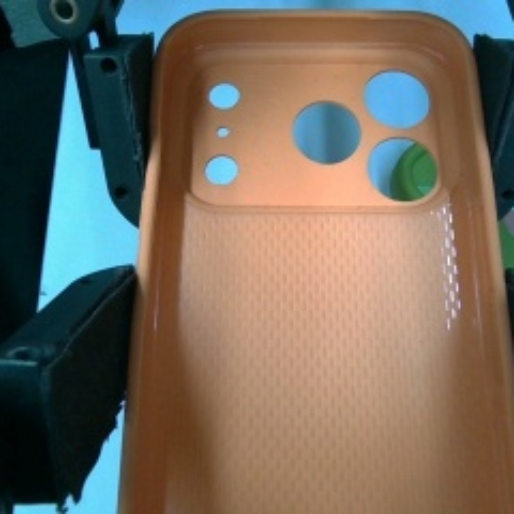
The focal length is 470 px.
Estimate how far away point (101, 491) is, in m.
0.150
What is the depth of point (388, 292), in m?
0.090
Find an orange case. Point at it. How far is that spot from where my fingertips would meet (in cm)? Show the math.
Where the fingertips would meet: pixel (306, 284), depth ~ 11.2 cm
Orange case: pixel (322, 386), depth ~ 8.4 cm
Ahead = object depth - fingertip depth = 8.4 - 11.2 = -2.8 cm
Right of the fingertips ~ 0.1 cm
Down from the fingertips ~ 1.7 cm
Distance = sqrt(ahead**2 + right**2 + down**2) = sqrt((-2.8)**2 + 0.1**2 + 1.7**2) = 3.3 cm
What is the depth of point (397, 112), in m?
0.190
